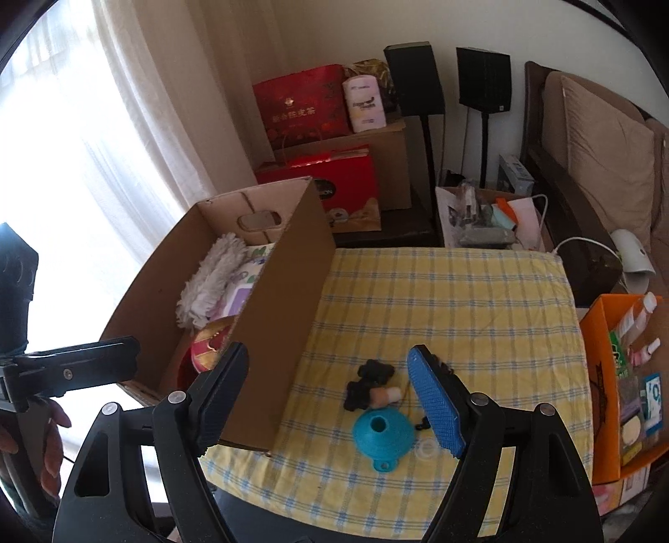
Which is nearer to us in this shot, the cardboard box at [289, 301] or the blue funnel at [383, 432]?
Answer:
blue funnel
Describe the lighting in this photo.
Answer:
Bright daylight from the left, dimmer on the right.
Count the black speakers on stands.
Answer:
There are two black speakers on stands.
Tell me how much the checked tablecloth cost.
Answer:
The photo can't show what the tablecloth cost, so I can't tell.
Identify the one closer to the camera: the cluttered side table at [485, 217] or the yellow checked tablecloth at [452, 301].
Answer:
yellow checked tablecloth
